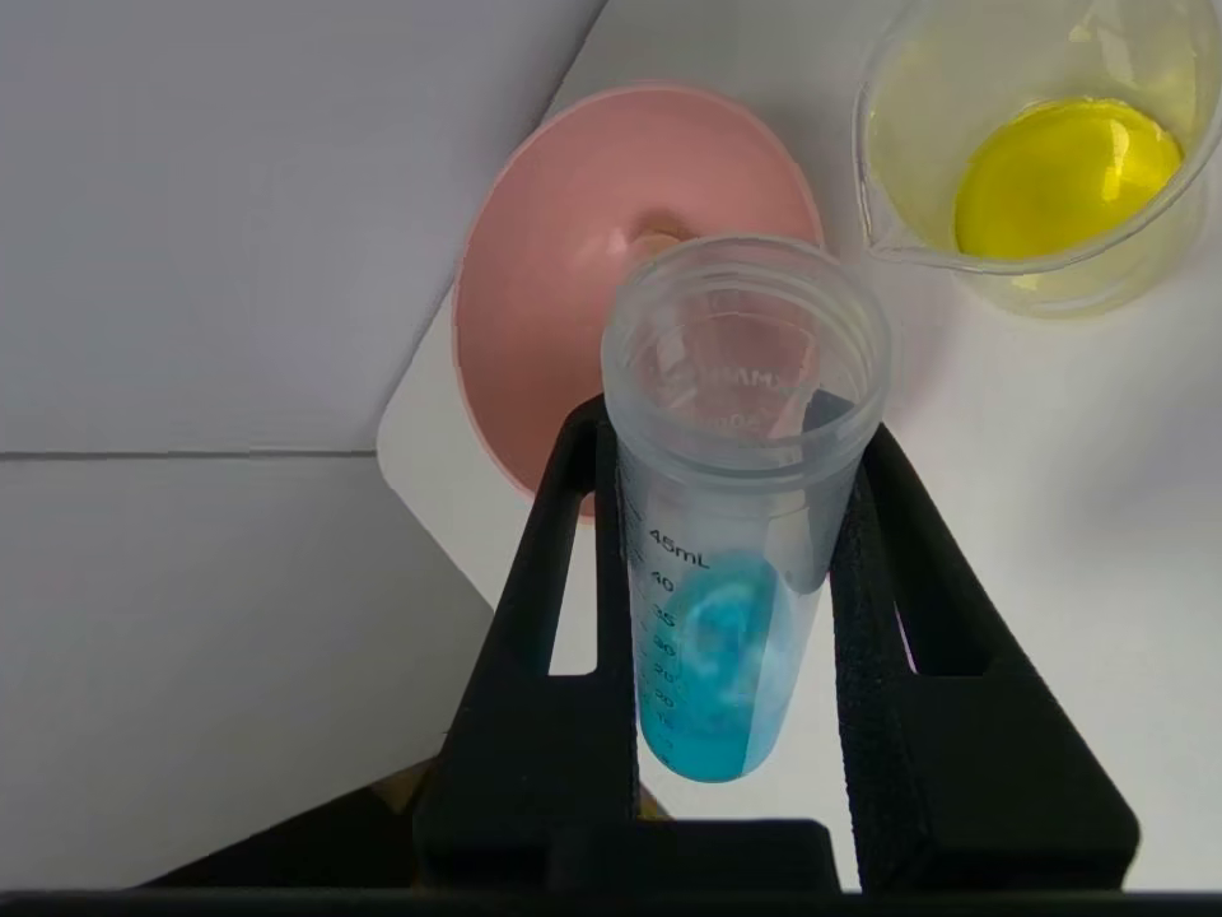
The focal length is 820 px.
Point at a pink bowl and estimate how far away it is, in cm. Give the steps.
Pixel: (653, 163)
Edges: (459, 378), (755, 119)
Span in the image = sqrt((755 - 459)^2 + (378 - 119)^2) = 393 px
Physical span: about 14.2 cm
Distance from the camera = focal length * physical span / span in the image = 820 * 14.2 / 393 = 29.6 cm
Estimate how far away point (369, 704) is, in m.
0.670
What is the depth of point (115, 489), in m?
0.349
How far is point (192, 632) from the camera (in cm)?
45.0
